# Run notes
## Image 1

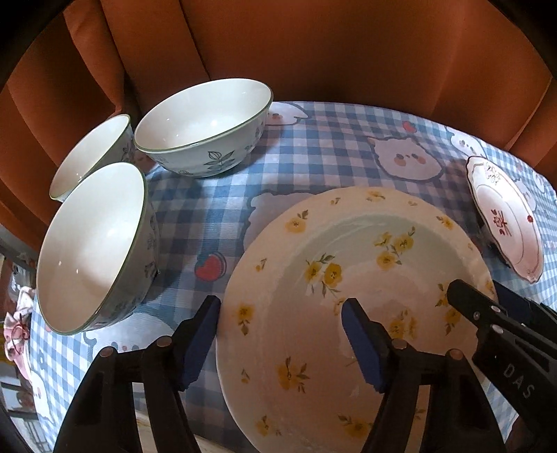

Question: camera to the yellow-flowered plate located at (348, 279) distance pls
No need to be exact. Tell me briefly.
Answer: 0.14 m from the camera.

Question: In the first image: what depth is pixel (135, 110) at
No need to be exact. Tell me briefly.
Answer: Looks like 0.23 m.

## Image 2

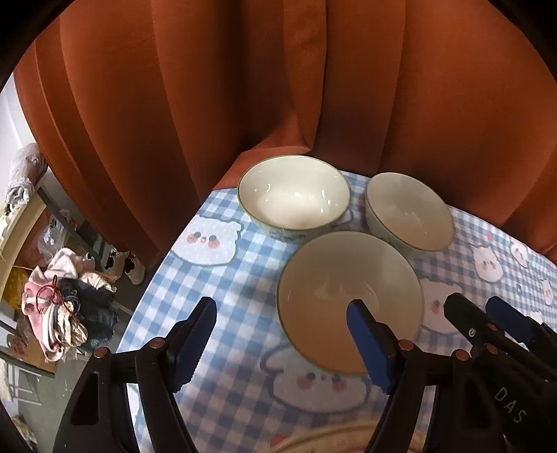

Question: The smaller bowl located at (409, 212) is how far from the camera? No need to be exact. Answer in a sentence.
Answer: The camera is 0.26 m from the smaller bowl located at (409, 212).

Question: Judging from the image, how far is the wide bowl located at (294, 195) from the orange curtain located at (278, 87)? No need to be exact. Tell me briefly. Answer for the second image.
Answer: roughly 0.20 m

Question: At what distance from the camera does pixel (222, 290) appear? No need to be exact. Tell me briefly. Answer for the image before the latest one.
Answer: Roughly 0.15 m.

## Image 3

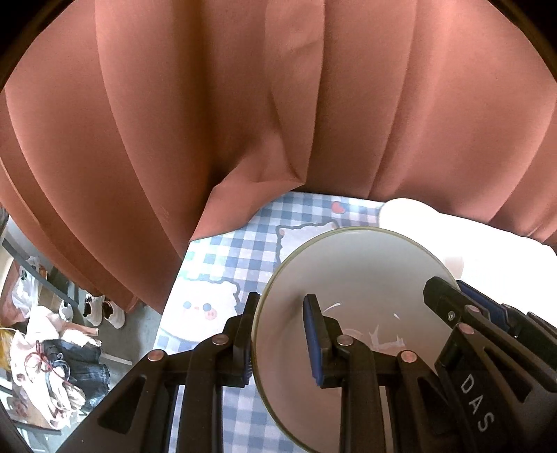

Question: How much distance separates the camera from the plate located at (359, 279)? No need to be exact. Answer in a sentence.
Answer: I'd estimate 0.13 m.

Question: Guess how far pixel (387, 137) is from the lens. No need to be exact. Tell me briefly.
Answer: About 0.23 m.

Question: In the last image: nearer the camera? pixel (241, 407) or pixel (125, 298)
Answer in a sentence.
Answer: That's pixel (241, 407).

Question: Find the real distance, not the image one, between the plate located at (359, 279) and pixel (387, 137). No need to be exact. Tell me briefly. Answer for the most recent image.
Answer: About 0.20 m apart.

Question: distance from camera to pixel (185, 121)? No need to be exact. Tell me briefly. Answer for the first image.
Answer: Approximately 0.18 m.

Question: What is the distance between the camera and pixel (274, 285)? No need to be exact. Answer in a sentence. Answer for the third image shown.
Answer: I'd estimate 0.11 m.

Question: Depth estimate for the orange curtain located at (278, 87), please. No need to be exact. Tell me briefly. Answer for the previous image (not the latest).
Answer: 0.29 m, roughly.

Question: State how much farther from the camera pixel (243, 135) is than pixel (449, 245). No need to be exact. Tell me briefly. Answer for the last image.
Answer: 0.09 m behind.

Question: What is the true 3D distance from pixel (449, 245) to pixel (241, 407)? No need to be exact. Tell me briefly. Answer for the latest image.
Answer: Straight line: 0.31 m.

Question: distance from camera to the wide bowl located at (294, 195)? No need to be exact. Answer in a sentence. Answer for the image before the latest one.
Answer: It's 0.28 m away.

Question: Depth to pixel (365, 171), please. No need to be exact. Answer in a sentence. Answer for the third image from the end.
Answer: That's 0.20 m.

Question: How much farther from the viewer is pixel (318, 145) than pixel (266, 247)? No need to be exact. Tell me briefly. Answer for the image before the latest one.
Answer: Looks like 0.05 m.

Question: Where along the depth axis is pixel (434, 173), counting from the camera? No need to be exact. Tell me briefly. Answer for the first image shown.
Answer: 0.20 m from the camera.

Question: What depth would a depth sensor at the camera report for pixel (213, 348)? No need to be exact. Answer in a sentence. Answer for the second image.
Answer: I'd estimate 0.20 m.

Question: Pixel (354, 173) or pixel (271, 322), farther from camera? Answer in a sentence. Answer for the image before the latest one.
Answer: Pixel (354, 173) lies farther out.

